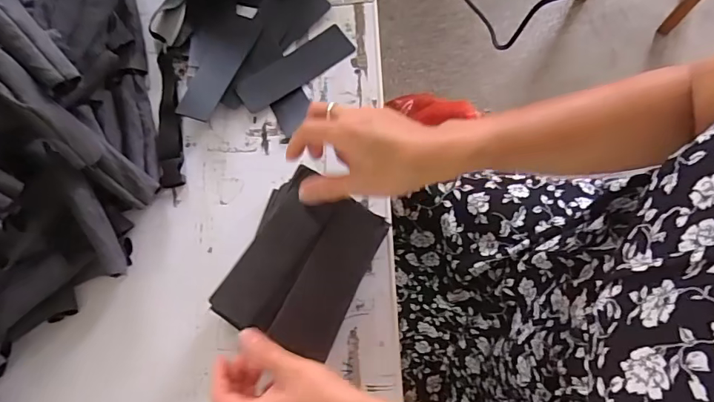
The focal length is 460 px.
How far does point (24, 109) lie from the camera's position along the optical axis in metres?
0.408

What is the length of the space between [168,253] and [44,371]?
0.172 meters

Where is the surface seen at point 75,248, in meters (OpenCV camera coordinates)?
(-0.296, 0.050, 0.466)

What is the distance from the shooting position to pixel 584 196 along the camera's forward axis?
57.0 cm

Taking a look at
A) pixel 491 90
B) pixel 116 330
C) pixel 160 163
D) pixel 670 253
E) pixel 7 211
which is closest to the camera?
pixel 670 253

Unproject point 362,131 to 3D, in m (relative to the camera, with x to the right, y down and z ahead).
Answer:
(0.004, -0.056, 0.374)

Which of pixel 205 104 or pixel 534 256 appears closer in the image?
pixel 534 256

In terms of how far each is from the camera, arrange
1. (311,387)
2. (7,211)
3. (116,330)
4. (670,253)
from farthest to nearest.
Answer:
(116,330), (7,211), (311,387), (670,253)

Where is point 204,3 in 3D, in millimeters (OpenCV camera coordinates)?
(-195, -251, 584)

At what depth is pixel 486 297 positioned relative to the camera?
1.905ft

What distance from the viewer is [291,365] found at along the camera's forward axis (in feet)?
1.189

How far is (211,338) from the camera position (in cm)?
46.9

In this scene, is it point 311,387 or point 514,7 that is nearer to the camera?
point 311,387

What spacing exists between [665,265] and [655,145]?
16.2 centimetres

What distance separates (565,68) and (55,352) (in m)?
1.484

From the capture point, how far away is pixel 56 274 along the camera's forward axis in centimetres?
45.8

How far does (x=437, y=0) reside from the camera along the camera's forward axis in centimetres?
149.7

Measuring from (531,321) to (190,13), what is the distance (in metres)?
0.546

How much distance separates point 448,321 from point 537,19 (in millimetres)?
1141

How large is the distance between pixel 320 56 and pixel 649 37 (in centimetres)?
127.1

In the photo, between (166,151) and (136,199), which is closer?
(136,199)

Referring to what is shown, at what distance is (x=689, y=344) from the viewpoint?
233 mm

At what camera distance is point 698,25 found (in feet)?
4.388
